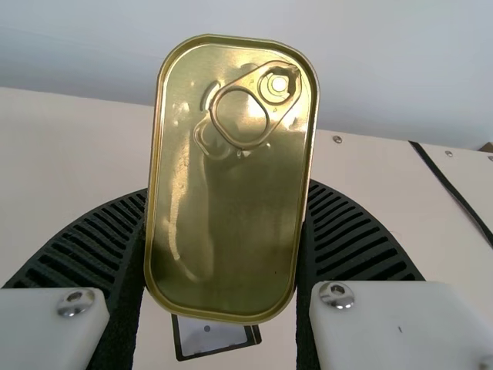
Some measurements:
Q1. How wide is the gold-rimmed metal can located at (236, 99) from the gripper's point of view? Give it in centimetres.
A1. I'd say 5.1 centimetres.

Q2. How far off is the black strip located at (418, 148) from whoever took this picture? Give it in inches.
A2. Its depth is about 20.2 inches.

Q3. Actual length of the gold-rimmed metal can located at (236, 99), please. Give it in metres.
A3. 0.091 metres or so.

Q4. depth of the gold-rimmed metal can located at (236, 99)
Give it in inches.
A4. Its depth is about 3.7 inches.

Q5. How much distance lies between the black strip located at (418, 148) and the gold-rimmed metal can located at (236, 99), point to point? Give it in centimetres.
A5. My estimate is 51.7 centimetres.

